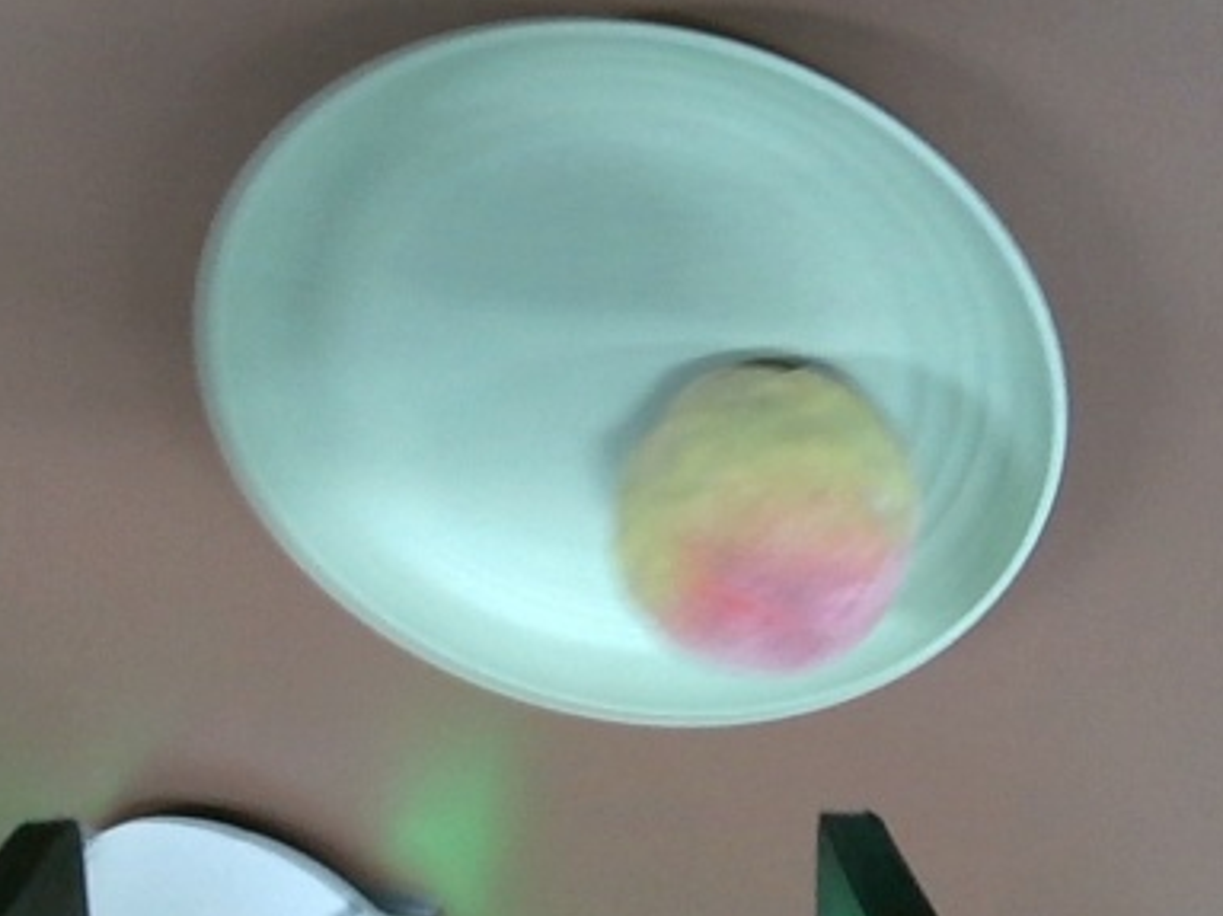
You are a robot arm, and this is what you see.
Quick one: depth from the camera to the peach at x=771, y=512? about 29.3 centimeters
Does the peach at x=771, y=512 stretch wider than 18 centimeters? no
